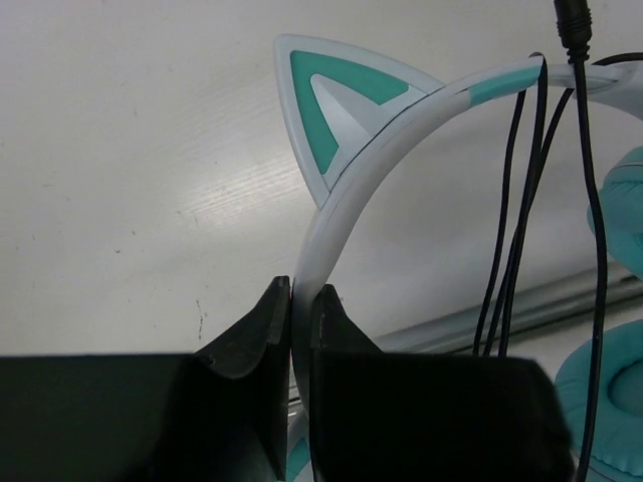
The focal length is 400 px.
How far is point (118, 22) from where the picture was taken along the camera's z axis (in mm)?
340

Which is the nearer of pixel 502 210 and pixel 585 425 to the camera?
pixel 585 425

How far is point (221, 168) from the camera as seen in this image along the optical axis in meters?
0.352

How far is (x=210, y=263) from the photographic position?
0.369 m

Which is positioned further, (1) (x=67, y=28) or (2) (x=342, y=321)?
(1) (x=67, y=28)

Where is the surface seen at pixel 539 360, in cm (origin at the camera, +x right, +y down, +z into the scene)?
(19.1, 10.2, 34.3)

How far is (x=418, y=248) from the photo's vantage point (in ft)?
1.131

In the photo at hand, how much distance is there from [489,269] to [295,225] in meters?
0.174

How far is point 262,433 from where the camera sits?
0.199 feet

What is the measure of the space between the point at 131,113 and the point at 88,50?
0.215 ft

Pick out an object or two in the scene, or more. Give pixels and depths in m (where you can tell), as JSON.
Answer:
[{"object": "loose plug", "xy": [572, 16], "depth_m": 0.113}, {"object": "band", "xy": [364, 169]}]

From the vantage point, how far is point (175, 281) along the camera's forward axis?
377 mm

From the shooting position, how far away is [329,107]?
11.9cm

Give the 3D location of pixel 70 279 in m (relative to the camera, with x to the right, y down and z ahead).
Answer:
(-0.250, 0.035, 0.389)

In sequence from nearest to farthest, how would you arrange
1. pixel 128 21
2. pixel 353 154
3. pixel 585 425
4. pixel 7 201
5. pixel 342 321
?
pixel 342 321
pixel 353 154
pixel 585 425
pixel 128 21
pixel 7 201

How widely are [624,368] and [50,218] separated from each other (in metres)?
0.451

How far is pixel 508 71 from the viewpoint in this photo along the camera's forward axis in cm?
11.5

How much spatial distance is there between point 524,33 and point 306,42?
27.1 cm
